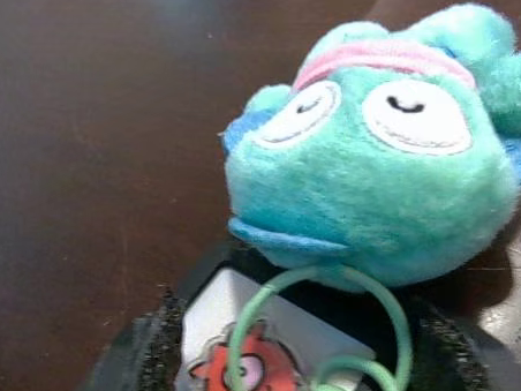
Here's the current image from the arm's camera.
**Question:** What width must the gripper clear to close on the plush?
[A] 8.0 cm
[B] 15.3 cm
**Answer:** A

